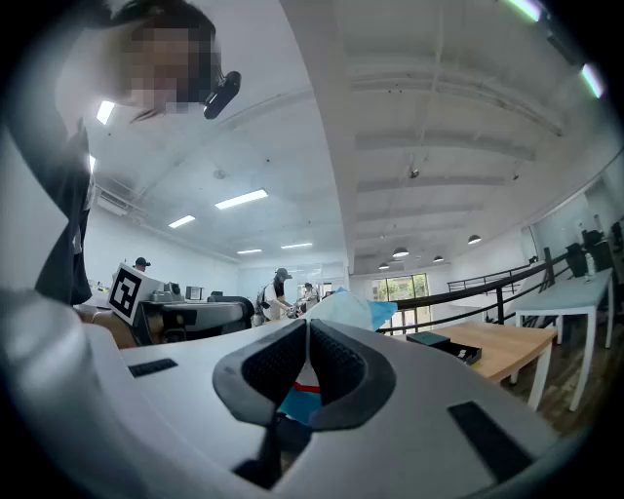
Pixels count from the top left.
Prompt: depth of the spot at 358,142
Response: around 2.47 metres

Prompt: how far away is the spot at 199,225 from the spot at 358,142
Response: around 6.31 metres

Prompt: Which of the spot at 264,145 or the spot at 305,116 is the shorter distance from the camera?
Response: the spot at 305,116

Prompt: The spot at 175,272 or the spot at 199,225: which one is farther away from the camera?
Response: the spot at 199,225

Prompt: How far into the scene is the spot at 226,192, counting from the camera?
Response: around 3.76 metres

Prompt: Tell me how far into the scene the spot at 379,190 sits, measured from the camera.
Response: around 3.88 metres

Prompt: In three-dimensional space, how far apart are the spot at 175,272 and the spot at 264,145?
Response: around 5.41 metres

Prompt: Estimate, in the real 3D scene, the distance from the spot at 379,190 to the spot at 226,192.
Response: around 4.43 metres

